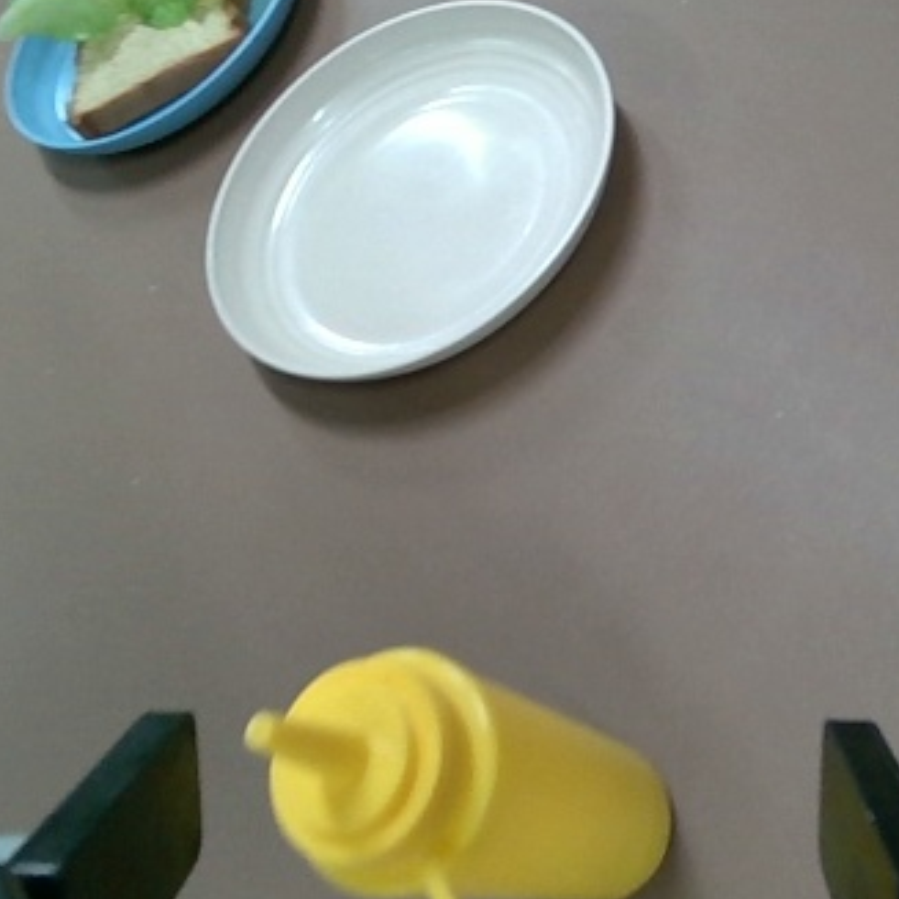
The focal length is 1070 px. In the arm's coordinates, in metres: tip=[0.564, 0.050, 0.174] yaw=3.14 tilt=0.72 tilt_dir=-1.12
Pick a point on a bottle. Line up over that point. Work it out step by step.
Bottle: at (463, 779)
Spot straight below the gripper: (772, 845)
Offset right in the image ≈ -0.030 m
Offset up in the image ≈ 0.002 m
Image right, in the arm's axes = (cos(yaw), sin(yaw)) = (cos(3.14), sin(3.14)) = (-1.000, 0.002)
Image up, in the arm's axes = (-sin(yaw), cos(yaw)) = (-0.002, -1.000)
Move = offset right · image right + offset up · image up = -0.030 · (-1.000, 0.002) + 0.002 · (-0.002, -1.000) = (0.030, -0.002) m
Goal = tip + move = (0.564, 0.050) + (0.030, -0.002) = (0.594, 0.048) m
Distance to move = √(0.030² + (-0.002)²) = 0.030 m
Lined up before moving (within 0.02 m)? 0.030 ≥ 0.02, so no
